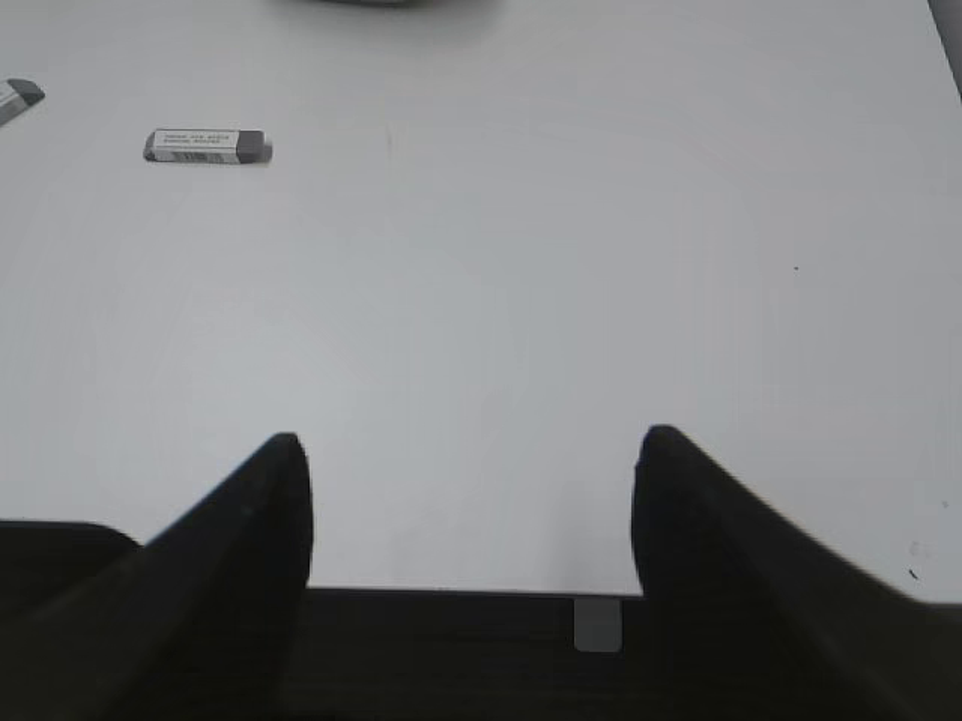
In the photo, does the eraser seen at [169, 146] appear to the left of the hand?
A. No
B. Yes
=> B.
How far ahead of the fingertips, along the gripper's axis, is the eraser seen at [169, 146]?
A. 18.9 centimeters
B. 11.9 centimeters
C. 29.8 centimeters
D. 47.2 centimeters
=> C.
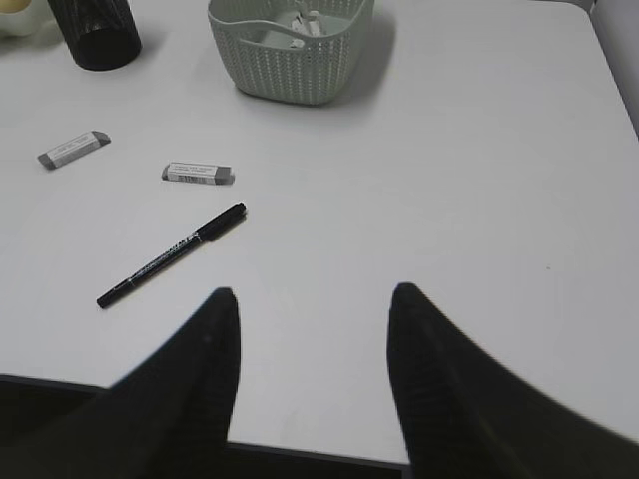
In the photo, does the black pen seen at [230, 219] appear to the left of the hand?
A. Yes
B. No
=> A.
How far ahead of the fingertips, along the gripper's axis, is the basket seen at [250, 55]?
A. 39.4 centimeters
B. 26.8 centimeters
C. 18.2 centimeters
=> A.
